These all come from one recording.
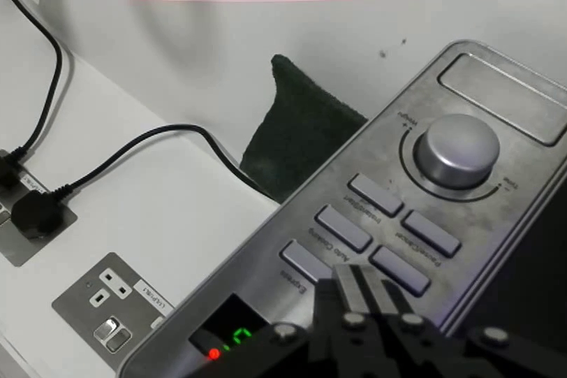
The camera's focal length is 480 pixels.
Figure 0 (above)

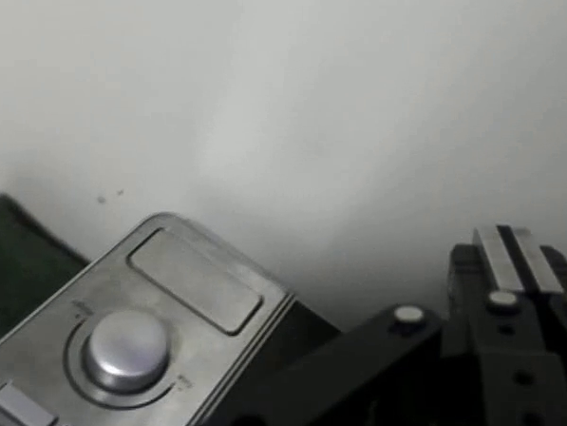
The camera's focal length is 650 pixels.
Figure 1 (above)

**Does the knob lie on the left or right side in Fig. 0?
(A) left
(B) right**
B

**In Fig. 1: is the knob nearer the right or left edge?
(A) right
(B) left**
B

